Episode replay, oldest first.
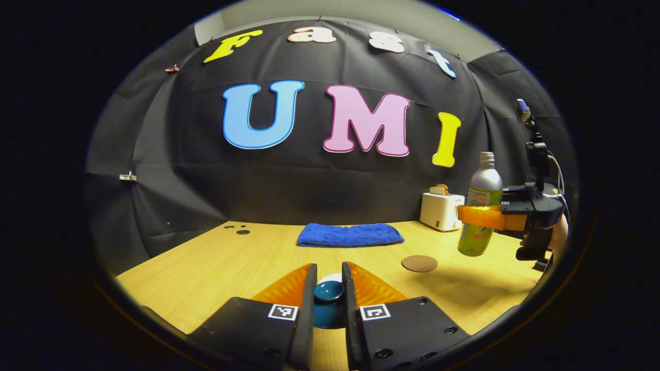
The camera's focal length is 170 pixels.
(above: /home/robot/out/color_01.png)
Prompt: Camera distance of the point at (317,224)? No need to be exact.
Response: Roughly 668 millimeters.

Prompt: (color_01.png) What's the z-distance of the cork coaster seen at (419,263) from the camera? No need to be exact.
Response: Roughly 337 millimeters.

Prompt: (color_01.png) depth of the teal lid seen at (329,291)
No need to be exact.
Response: Roughly 104 millimeters.

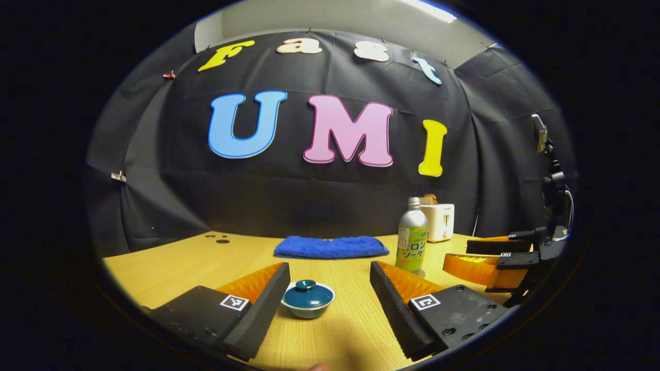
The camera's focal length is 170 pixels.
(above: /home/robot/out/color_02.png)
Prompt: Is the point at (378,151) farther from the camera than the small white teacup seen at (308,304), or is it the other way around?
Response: The point at (378,151).

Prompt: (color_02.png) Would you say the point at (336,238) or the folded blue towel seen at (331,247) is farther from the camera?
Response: The point at (336,238).

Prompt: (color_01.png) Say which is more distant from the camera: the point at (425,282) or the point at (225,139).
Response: The point at (225,139).

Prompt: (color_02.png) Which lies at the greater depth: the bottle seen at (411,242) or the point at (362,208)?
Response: The point at (362,208).

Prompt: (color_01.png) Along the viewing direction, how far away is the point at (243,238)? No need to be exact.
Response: Roughly 517 millimeters.

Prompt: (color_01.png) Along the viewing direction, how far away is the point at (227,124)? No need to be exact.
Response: Roughly 518 millimeters.

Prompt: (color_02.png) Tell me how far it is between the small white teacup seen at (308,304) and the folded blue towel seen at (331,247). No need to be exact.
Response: Roughly 350 millimeters.

